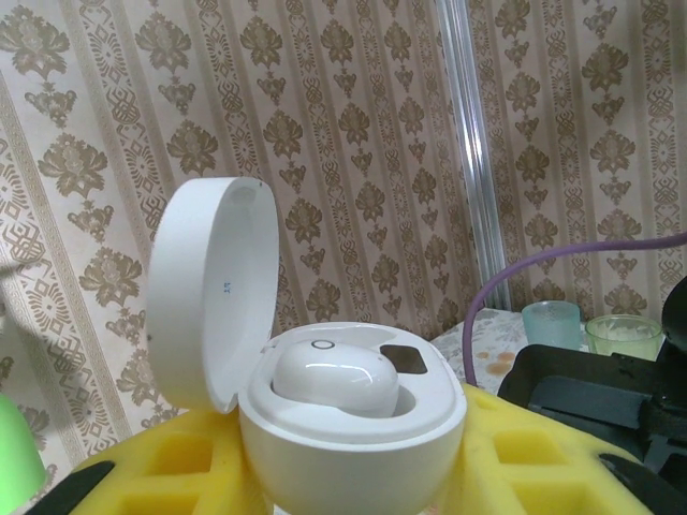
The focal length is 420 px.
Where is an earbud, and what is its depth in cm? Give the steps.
Location: (349, 378)
Edges: (278, 362), (397, 390)
Size in pixels = √((397 - 278)² + (390 - 362)²) = 122 px
True size ≈ 2.2 cm
Distance = focal length × true size / size in pixels = 420 × 2.2 / 122 = 7.6 cm
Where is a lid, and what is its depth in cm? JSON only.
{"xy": [199, 311], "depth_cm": 6.2}
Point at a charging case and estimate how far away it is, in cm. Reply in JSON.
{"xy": [320, 460], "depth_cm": 6.3}
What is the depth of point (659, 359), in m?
0.233
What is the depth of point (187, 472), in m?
0.075
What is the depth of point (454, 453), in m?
0.071
